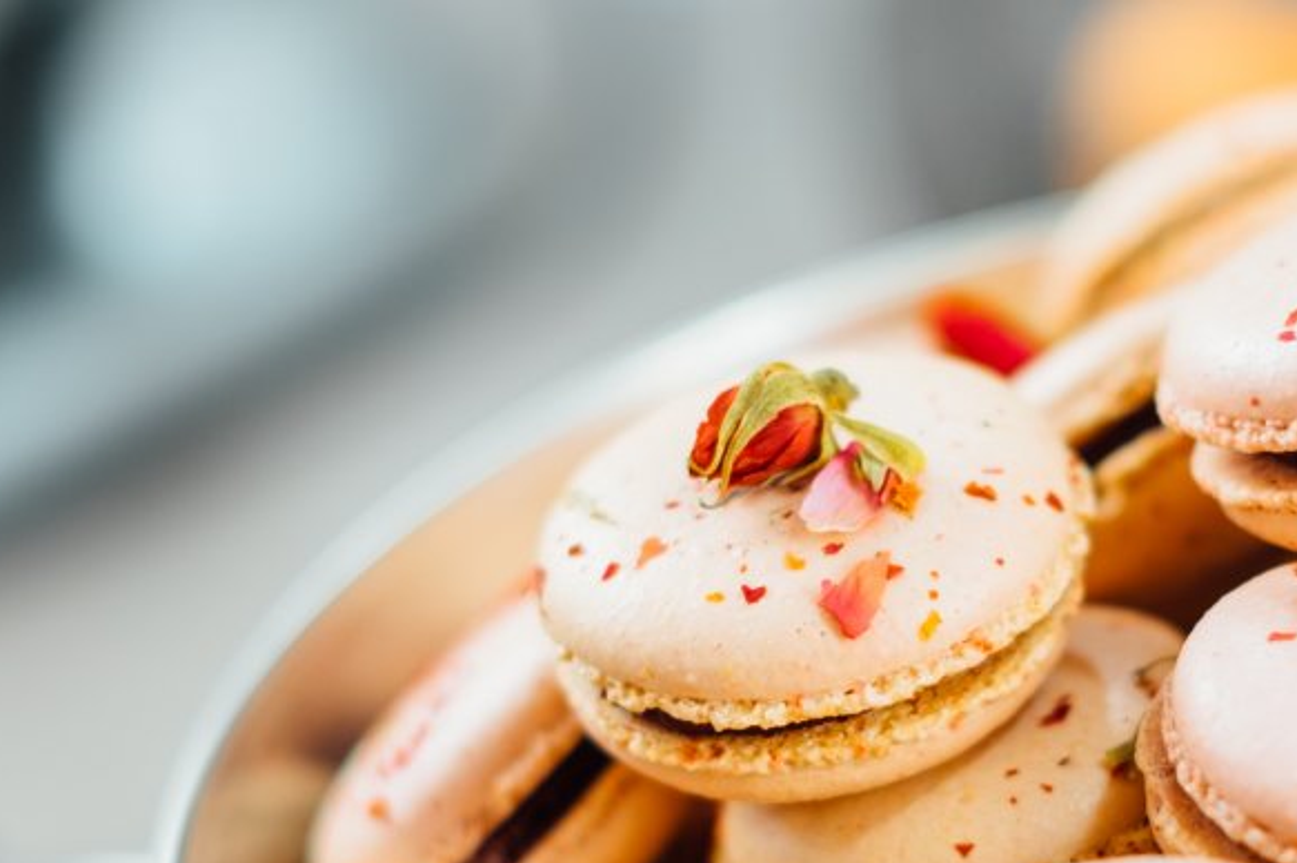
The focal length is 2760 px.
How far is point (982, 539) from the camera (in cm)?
24.8
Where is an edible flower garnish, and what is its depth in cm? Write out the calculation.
Location: (806, 445)
Opposite edges: (706, 417), (915, 481)
Apparent size = √((915 - 706)² + (481 - 417)²) = 219 px
True size ≈ 2.0 cm
Depth = focal length × true size / apparent size = 2760 × 2.0 / 219 = 25.2 cm
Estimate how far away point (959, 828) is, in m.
0.254
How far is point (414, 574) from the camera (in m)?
0.320
